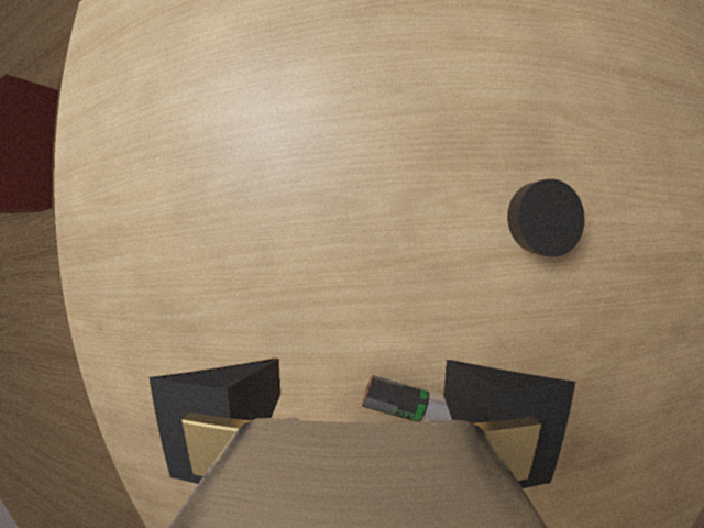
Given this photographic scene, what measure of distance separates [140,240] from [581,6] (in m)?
0.372

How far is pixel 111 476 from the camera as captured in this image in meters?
1.170

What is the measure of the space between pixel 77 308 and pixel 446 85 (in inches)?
13.41

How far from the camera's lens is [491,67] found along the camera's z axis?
177 millimetres

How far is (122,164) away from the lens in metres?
0.212

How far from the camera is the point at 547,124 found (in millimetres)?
177

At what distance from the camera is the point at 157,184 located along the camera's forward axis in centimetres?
21.0

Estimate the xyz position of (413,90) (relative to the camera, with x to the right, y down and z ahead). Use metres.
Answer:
(0.037, -0.104, 0.185)

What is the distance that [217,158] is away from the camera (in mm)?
203

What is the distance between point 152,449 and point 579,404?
14.11 inches

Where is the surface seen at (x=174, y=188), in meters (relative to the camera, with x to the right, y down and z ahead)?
(-0.122, -0.052, 0.209)

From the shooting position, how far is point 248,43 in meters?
0.191

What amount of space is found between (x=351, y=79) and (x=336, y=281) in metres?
0.124

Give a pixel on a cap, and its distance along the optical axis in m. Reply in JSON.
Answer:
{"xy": [546, 218], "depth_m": 0.166}

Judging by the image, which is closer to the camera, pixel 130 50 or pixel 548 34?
pixel 548 34

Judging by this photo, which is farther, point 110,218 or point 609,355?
point 110,218

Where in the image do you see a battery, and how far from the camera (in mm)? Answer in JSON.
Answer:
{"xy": [404, 400], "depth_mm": 188}

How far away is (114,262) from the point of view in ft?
0.729

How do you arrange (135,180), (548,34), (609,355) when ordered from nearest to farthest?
(548,34)
(609,355)
(135,180)
